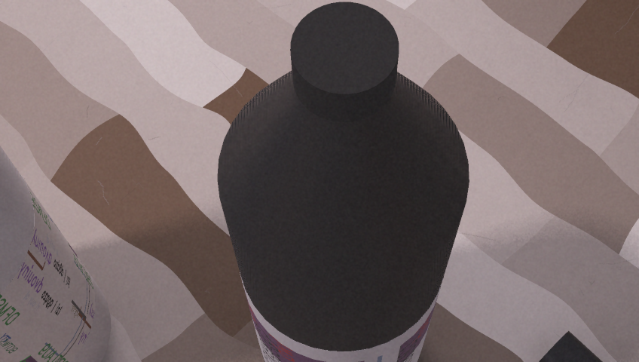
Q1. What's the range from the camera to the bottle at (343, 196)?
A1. Along the camera's viewing axis, the bottle at (343, 196) is 0.29 meters out.

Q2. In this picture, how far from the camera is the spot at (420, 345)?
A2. The distance from the camera to the spot at (420, 345) comes out to 0.46 meters.

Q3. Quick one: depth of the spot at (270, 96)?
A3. From the lens, the spot at (270, 96) is about 0.31 meters away.

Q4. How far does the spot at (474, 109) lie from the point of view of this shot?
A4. Relative to the camera, the spot at (474, 109) sits at a depth of 0.61 meters.

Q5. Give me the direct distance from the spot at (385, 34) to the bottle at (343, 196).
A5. The distance of the spot at (385, 34) from the bottle at (343, 196) is about 0.05 meters.

